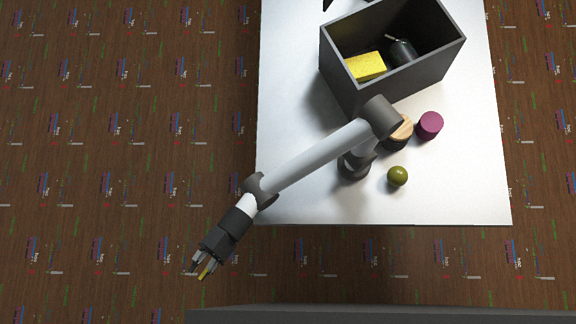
Tell me the distance between the camera and the cylinder at (429, 125). Give it in meters. Answer: About 1.19 meters from the camera.
Distance of the cylinder at (429, 125) relative to the sponge at (366, 66), in meters? Answer: Approximately 0.23 meters.
Need depth of the sponge at (366, 66) from the camera. Give it in meters. Answer: The depth is 1.24 meters.
Please tell me whether the ball at (397, 176) or the point at (103, 256) is farther from the camera. Answer: The point at (103, 256) is deeper.
Find the distance between the ball at (397, 176) and the point at (336, 134). Give it in meters. Answer: 0.25 meters
Can you measure the point at (255, 198) to the point at (411, 11), in meters? Answer: Close to 0.69 meters.
distance the point at (103, 256) and the point at (236, 197)
Give it in meters. Answer: ~0.64 meters
what depth is the point at (435, 125) at
Give it in meters. Answer: The depth is 1.19 meters.
